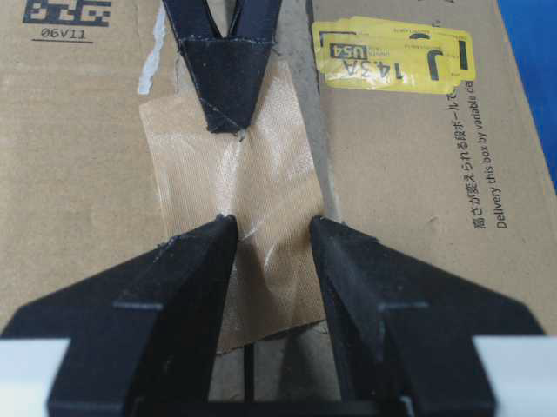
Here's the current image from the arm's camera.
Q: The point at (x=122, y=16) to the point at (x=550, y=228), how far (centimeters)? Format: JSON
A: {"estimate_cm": 13.4}
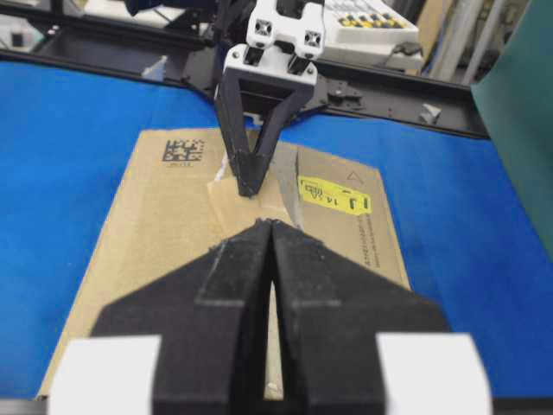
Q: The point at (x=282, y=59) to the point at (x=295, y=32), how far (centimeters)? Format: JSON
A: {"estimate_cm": 2.3}
